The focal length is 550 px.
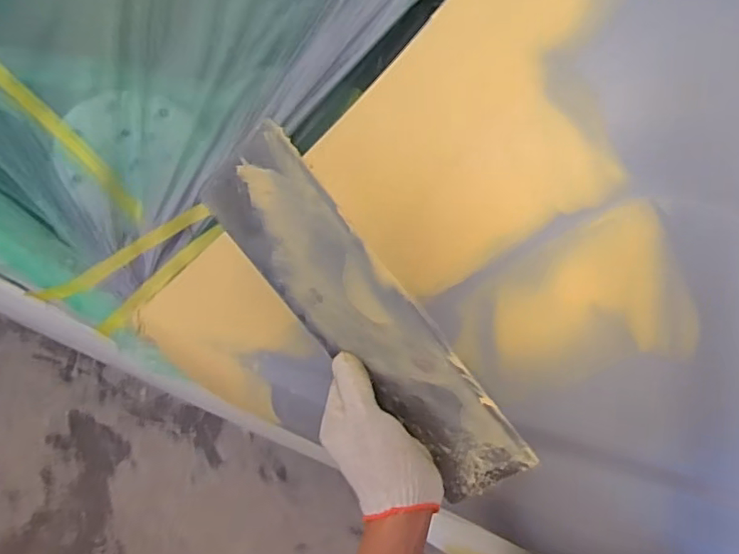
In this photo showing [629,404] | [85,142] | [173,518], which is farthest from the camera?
[173,518]

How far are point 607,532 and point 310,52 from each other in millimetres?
629

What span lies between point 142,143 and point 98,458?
1.157 meters

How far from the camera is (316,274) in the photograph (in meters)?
0.456

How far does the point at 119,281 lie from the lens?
647mm

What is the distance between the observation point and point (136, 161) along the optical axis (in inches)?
24.54

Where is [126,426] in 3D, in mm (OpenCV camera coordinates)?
(-595, 378, 1491)

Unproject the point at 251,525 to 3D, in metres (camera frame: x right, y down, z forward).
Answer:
(-0.284, 0.627, 1.440)

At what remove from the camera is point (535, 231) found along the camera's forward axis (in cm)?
55.9

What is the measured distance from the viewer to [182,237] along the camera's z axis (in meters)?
0.644

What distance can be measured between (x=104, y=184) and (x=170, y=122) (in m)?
0.094

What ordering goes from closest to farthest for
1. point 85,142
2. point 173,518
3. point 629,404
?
1. point 629,404
2. point 85,142
3. point 173,518

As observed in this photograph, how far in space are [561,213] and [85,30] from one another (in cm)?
50.6

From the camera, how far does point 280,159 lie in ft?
1.416

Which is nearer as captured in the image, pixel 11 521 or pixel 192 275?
pixel 192 275

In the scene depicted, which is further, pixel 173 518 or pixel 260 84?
pixel 173 518

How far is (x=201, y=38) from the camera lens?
24.31 inches

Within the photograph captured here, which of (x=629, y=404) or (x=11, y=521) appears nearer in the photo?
(x=629, y=404)

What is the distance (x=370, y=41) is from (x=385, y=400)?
41.6 centimetres

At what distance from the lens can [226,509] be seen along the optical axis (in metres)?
1.461

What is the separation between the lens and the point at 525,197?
0.560 metres

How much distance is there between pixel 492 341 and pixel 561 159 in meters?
0.206

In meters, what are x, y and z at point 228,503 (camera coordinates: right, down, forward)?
(-0.344, 0.575, 1.462)
